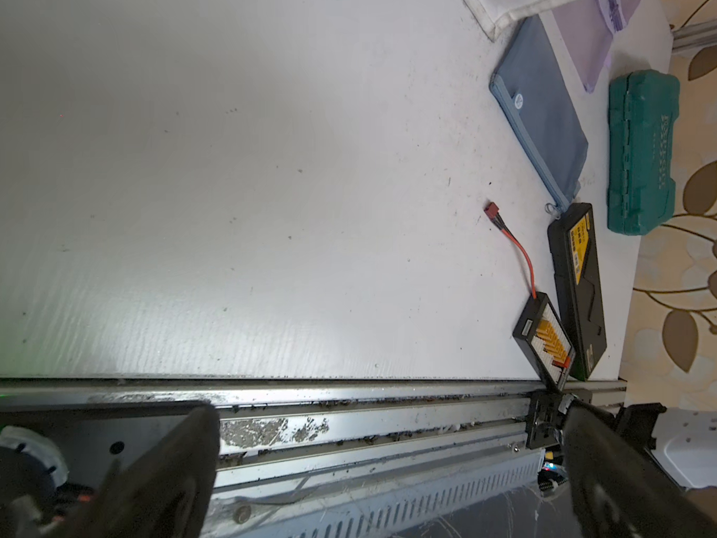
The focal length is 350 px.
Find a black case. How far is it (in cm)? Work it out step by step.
Pixel: (580, 298)
Edges: (569, 207), (585, 379)
Size in pixels = √((585 - 569)² + (379 - 207)²) = 173 px
Physical size ≈ 24.9 cm
Distance = focal length · physical size / size in pixels = 350 · 24.9 / 173 = 50.4 cm
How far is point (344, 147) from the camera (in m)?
0.271
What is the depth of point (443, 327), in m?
0.357
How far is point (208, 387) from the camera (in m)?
0.222
